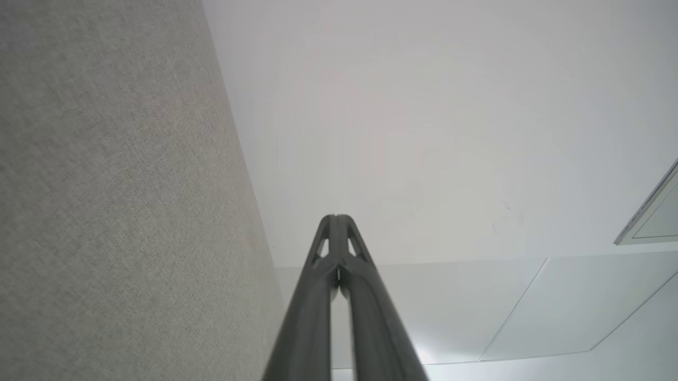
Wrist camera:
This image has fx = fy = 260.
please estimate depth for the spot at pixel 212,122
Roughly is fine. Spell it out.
thirty centimetres
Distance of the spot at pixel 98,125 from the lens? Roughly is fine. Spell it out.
fifteen centimetres
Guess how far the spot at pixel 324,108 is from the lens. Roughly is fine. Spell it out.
fifty-two centimetres
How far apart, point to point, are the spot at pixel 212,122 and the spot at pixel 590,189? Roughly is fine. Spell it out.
eighty-two centimetres
